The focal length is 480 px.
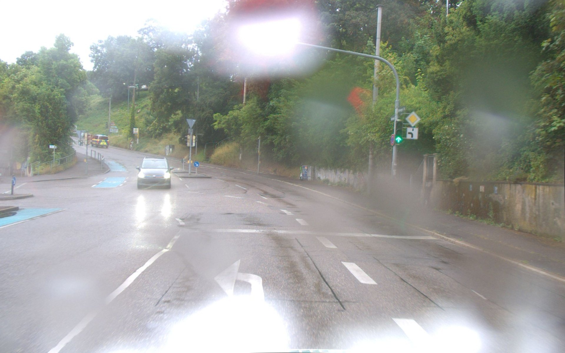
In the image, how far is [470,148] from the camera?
16.5 metres

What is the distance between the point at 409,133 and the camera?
17762 millimetres

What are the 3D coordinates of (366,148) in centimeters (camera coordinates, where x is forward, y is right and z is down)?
(2581, 433, -127)

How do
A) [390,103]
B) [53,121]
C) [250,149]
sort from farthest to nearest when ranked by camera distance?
1. [250,149]
2. [53,121]
3. [390,103]

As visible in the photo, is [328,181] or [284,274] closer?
[284,274]

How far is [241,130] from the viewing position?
50210 mm

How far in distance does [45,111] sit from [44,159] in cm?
414

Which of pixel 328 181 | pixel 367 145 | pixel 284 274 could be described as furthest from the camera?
pixel 328 181

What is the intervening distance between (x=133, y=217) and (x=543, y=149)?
11.6 metres

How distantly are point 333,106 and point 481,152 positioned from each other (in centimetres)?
1317

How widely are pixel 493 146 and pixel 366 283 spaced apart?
10.6 m

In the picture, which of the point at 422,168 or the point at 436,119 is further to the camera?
the point at 422,168

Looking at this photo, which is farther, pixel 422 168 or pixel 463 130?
pixel 422 168

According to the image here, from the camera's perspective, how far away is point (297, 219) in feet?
47.4

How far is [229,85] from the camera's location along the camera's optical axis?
203 ft

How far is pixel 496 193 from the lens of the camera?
14.2 metres

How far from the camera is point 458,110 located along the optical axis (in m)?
17.2

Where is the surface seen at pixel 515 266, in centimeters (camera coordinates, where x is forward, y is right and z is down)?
(877, 422, 162)

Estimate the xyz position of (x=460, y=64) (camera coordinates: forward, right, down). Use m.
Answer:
(18.62, 6.78, -4.06)

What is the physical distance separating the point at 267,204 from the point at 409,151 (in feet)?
23.9

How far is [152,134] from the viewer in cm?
7658

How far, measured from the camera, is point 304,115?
109 feet

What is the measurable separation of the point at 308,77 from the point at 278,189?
1840 centimetres
